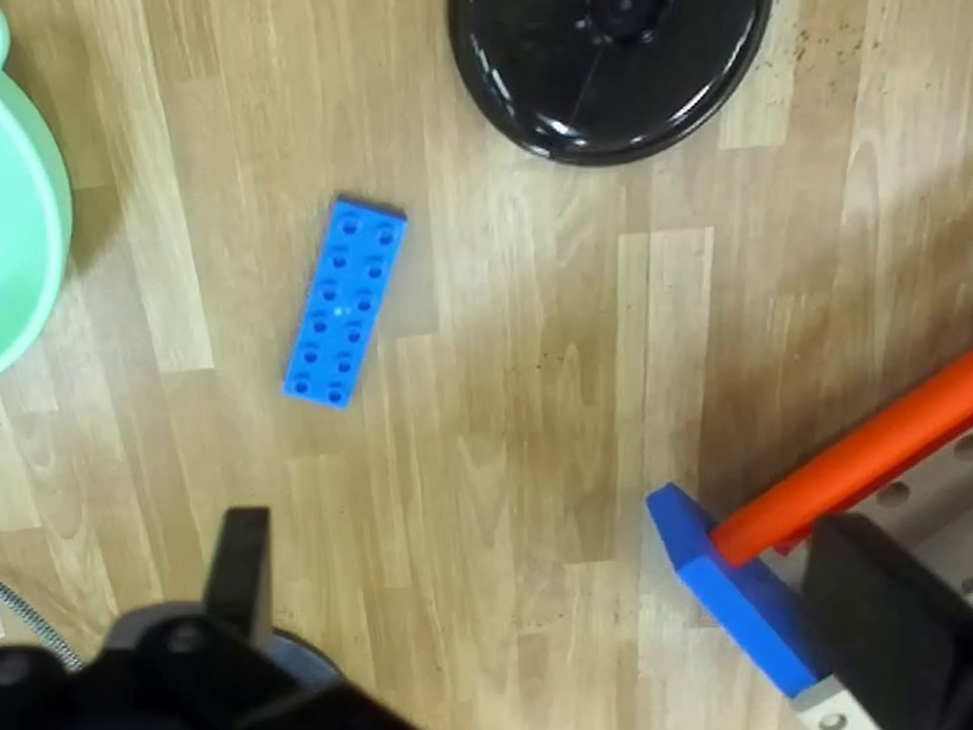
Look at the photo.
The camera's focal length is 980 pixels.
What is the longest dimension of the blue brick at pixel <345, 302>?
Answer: 0.098 meters
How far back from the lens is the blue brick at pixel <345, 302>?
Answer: 0.441 meters
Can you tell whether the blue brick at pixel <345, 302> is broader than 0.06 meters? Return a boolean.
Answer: False
